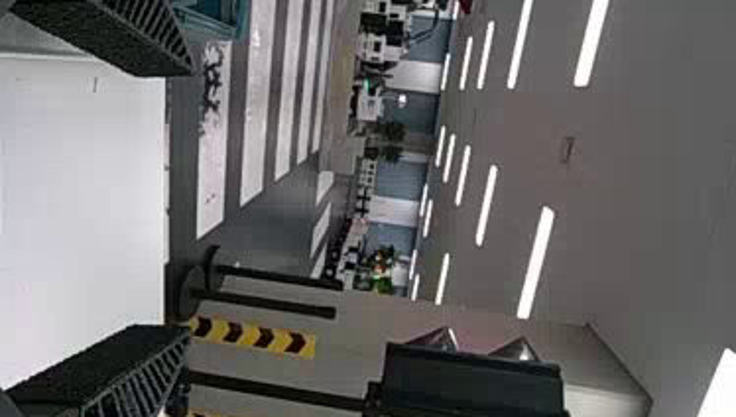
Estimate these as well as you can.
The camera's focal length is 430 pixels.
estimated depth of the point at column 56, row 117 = 0.39 metres
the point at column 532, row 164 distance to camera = 4.92 metres
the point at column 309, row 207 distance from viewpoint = 6.45 metres
